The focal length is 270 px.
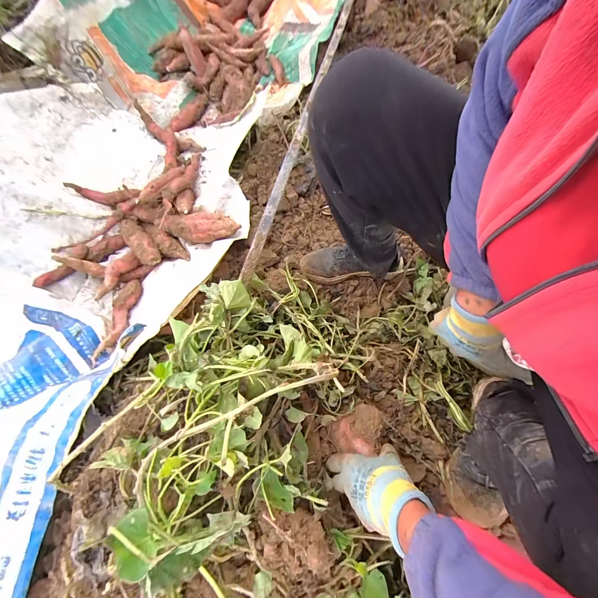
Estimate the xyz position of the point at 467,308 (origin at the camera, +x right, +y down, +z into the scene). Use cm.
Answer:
(20.8, 1.2, 33.5)

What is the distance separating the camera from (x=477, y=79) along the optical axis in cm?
25.1

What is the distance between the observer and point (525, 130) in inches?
6.65

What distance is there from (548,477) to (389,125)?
43.5 centimetres

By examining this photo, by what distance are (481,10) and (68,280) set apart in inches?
69.50

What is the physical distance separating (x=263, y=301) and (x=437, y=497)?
504 millimetres

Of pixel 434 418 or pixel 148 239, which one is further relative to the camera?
pixel 148 239

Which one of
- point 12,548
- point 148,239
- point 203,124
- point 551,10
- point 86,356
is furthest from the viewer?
point 203,124

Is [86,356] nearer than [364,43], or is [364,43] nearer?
[86,356]

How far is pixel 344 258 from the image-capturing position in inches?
26.24

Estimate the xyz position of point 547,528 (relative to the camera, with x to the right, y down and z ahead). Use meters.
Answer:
(0.228, 0.211, 0.249)

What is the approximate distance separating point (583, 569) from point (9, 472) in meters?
0.726

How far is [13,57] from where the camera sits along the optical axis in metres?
0.893

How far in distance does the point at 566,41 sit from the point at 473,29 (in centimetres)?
132.1

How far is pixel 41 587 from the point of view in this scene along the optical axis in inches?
17.44

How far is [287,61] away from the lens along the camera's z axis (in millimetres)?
1058

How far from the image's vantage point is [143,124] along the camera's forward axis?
100.8 centimetres

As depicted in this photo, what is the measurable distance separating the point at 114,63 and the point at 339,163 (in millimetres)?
1278

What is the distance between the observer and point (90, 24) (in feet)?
3.341

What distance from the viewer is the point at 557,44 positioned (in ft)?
0.469

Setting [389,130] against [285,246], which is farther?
[285,246]

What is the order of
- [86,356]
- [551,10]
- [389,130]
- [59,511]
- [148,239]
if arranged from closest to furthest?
[551,10] < [389,130] < [59,511] < [86,356] < [148,239]

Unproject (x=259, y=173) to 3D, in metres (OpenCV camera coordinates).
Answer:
(-0.114, -0.360, 0.777)
